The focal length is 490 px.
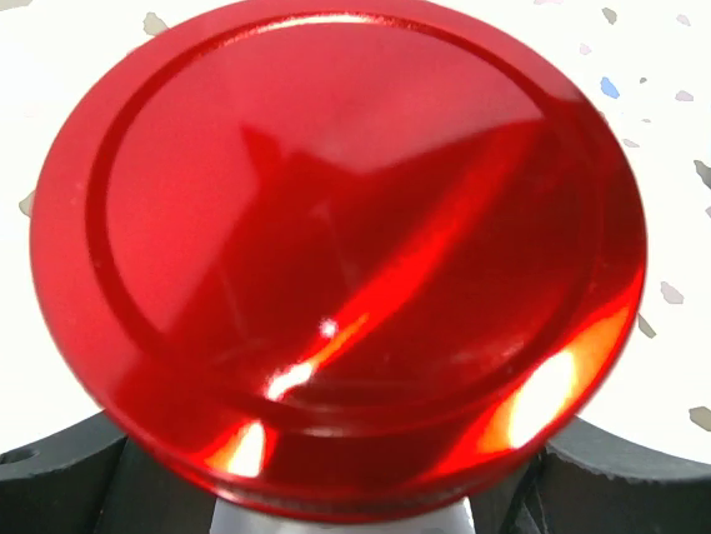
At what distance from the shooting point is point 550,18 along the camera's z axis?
268 mm

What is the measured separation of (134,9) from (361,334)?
0.269 meters

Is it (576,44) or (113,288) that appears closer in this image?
(113,288)

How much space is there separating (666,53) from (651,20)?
1.09 inches

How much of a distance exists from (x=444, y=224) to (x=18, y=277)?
17.9cm

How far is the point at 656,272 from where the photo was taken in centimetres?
19.2

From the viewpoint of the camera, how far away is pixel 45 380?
158mm

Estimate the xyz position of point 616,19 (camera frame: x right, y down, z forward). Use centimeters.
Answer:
(14.8, -14.1, 27.2)

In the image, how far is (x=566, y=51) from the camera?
25.4cm

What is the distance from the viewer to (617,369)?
171 mm

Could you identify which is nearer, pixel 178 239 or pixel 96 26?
pixel 178 239

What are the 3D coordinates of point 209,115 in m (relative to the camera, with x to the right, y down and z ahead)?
(-0.017, -0.017, 0.056)

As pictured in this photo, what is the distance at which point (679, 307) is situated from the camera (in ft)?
0.604

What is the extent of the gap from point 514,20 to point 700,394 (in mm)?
208

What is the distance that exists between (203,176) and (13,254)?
0.167 m

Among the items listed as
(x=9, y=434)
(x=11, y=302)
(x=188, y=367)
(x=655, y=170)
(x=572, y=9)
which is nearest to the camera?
(x=188, y=367)

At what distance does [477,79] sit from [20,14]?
273 mm

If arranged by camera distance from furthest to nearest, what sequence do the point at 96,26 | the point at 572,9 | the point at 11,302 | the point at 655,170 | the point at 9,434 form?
the point at 572,9 → the point at 96,26 → the point at 655,170 → the point at 11,302 → the point at 9,434

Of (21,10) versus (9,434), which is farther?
(21,10)

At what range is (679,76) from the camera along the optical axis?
0.251m

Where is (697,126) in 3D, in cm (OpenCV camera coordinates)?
(16.9, -6.9, 23.3)

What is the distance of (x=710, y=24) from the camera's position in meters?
0.276

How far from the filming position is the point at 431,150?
0.178ft
